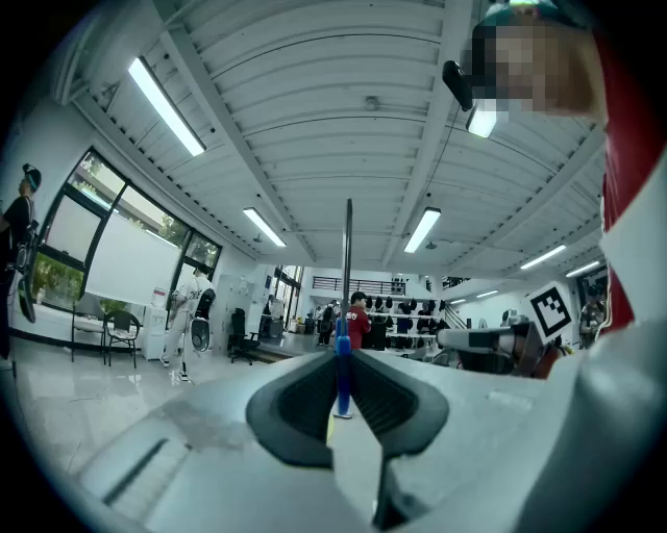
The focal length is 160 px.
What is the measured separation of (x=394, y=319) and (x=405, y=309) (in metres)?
0.324

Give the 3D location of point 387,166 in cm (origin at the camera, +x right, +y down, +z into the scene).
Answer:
(55.5, -115.5, 151.4)

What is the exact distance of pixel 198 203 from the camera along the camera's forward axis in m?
2.332

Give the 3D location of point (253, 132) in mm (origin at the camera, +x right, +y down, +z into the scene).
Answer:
(-856, -1426, 1209)

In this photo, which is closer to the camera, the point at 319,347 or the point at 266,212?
the point at 266,212

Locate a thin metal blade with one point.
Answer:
(346, 250)

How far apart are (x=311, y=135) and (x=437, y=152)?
1.271 meters

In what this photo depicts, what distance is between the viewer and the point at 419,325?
3030 mm

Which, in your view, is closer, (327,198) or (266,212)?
(327,198)

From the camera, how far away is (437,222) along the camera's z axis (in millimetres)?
2270

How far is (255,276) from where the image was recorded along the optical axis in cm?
462.8

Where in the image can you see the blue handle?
[342,366]

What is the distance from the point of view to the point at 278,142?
133.9 centimetres

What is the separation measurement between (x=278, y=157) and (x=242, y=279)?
292.1 cm

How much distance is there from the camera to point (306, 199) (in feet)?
7.249

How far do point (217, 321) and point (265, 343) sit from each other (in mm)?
1502

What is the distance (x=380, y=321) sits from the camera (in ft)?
10.348

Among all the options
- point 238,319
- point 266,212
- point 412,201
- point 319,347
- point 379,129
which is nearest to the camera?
point 379,129

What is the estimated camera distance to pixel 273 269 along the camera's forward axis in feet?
16.999
